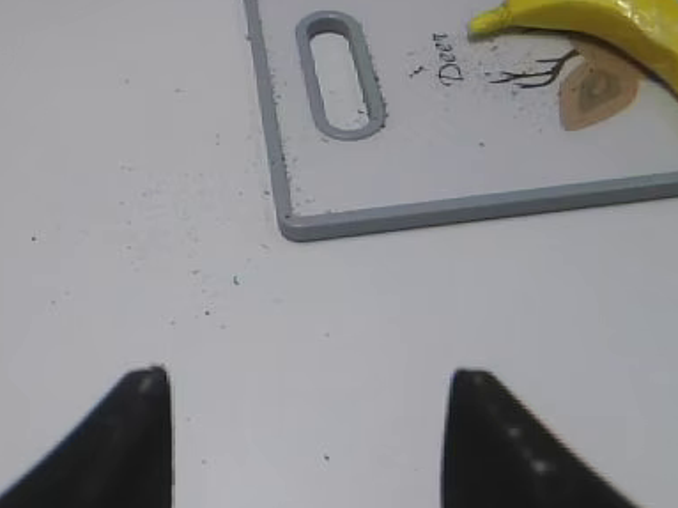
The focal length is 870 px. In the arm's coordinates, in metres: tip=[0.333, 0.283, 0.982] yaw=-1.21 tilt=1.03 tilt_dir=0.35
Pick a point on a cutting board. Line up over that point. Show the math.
Cutting board: pixel (429, 160)
Spot straight below the gripper: below the picture
Offset right in the picture ≈ 0.073 m
Offset up in the picture ≈ 0.253 m
Picture right, in the arm's axes = (cos(yaw), sin(yaw)) = (cos(-1.21), sin(-1.21)) = (0.353, -0.936)
Picture up, in the arm's axes = (-sin(yaw), cos(yaw)) = (0.936, 0.353)
Move = offset right · picture right + offset up · picture up = 0.073 · (0.353, -0.936) + 0.253 · (0.936, 0.353) = (0.263, 0.021) m
Target = tip + move = (0.333, 0.283) + (0.263, 0.021) = (0.596, 0.304) m
Length of the move = √(0.263² + 0.021²) = 0.264 m
Lined up before moving (within 0.02 m)? 0.264 ≥ 0.02, so no
